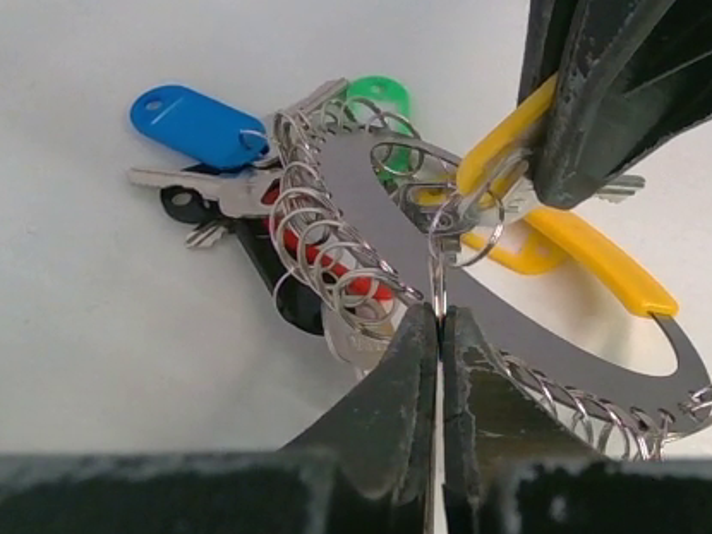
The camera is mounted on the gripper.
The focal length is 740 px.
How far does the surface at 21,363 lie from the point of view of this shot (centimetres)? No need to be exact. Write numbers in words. Twenty centimetres.
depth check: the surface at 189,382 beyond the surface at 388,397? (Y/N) Y.
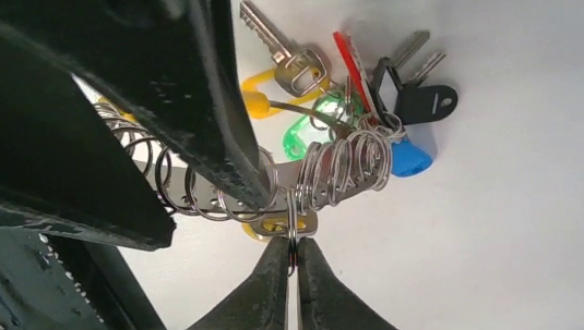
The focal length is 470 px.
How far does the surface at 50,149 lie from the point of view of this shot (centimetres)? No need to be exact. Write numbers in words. Nine centimetres.
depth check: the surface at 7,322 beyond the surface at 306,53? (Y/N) Y.
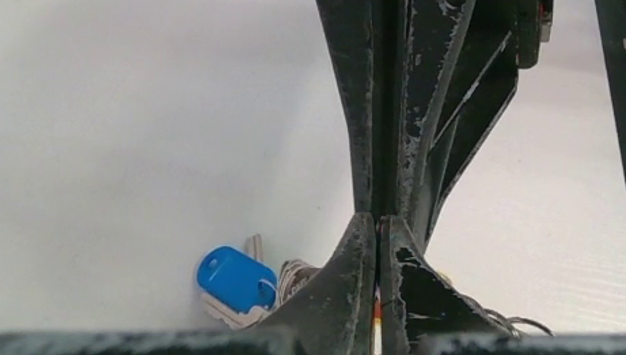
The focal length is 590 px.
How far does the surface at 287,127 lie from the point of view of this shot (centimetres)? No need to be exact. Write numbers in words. Thirty-four centimetres.
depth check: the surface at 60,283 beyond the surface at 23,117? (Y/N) N.
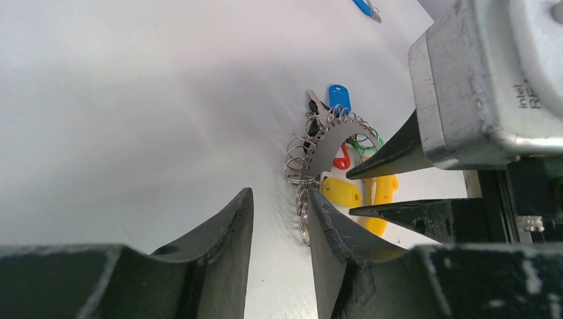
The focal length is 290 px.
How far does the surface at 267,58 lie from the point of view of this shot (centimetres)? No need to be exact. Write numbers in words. Thirty centimetres.
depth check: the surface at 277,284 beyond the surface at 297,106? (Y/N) N.
